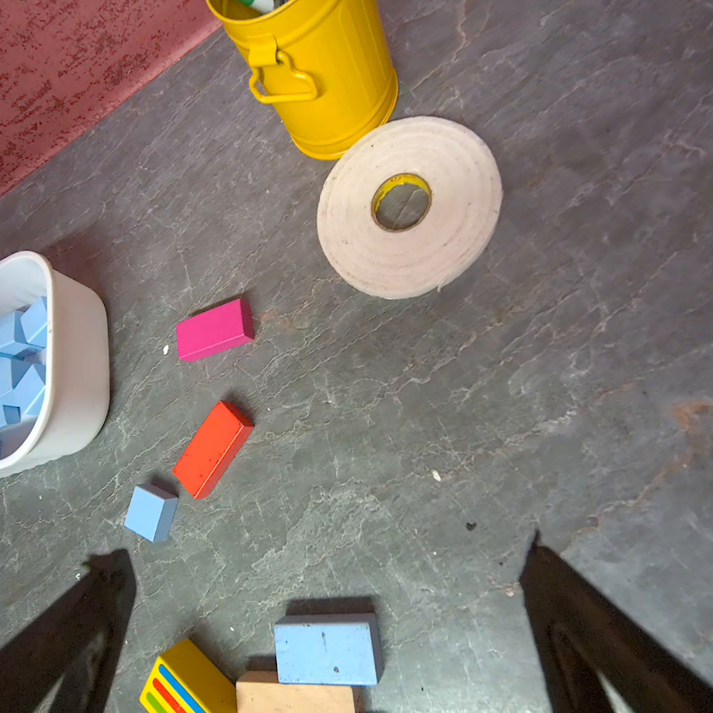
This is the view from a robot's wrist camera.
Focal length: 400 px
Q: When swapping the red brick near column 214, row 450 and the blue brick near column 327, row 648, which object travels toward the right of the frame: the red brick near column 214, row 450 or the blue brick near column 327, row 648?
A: the red brick
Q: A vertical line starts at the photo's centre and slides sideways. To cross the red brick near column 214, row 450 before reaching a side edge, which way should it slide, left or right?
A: left
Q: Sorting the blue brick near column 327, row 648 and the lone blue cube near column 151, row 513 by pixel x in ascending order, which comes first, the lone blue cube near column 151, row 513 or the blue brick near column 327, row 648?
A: the lone blue cube
